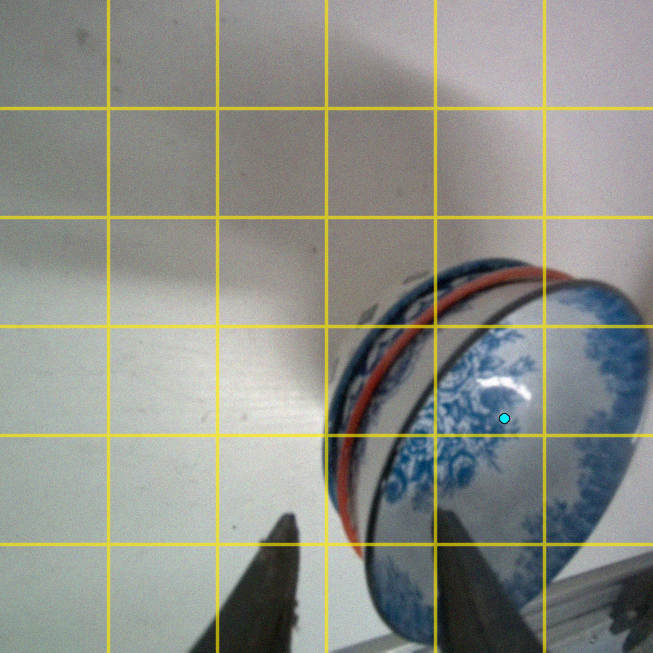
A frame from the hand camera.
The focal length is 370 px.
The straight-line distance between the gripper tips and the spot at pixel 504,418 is 9.7 centimeters.
